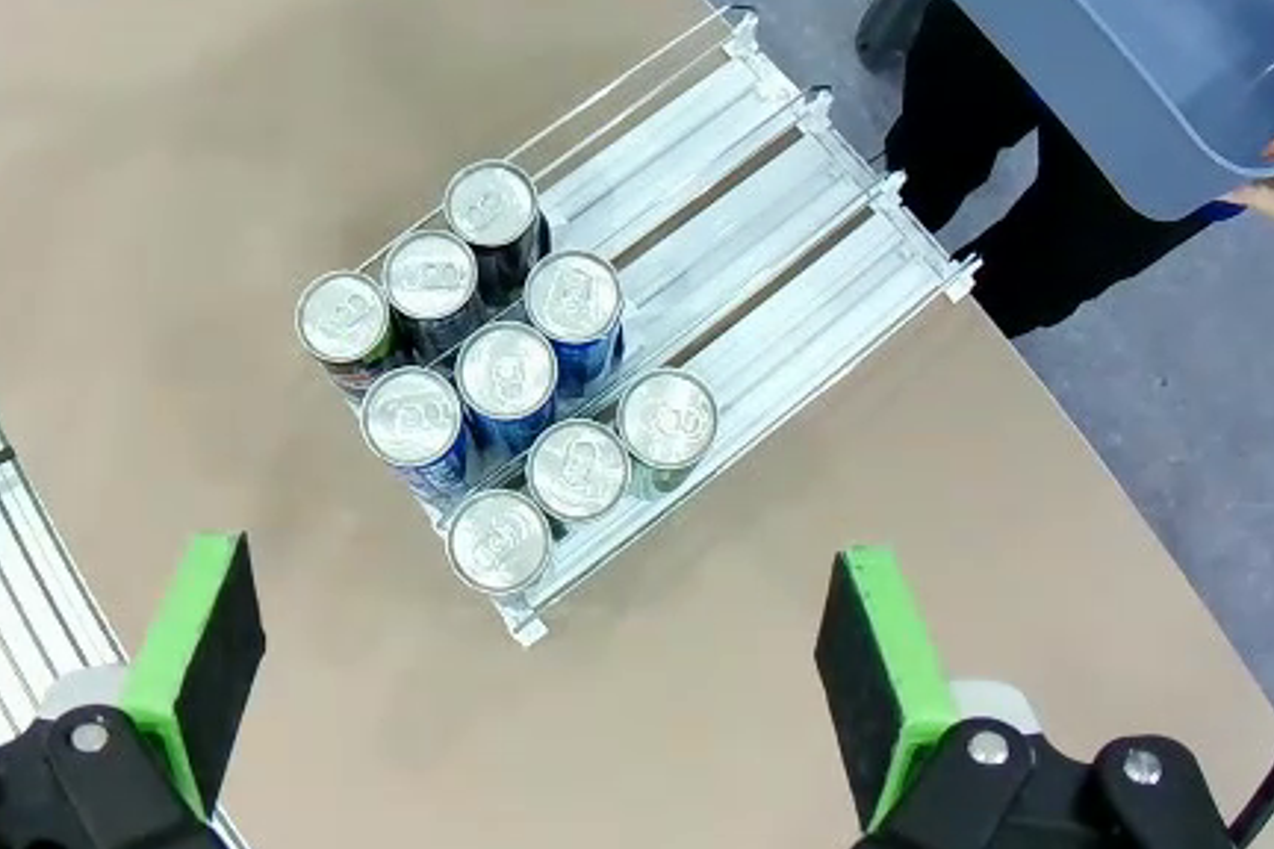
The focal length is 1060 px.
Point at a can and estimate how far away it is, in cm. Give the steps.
Position in the image: (508, 364)
Endpoints: (463, 403), (556, 372)
Size in pixels = √((556 − 463)² + (403 − 372)²) = 98 px
Real size ≈ 4.9 cm
Depth = focal length × real size / size in pixels = 1060 × 4.9 / 98 = 53.0 cm
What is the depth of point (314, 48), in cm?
76.5
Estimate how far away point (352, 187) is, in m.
0.727
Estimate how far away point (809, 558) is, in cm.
62.9
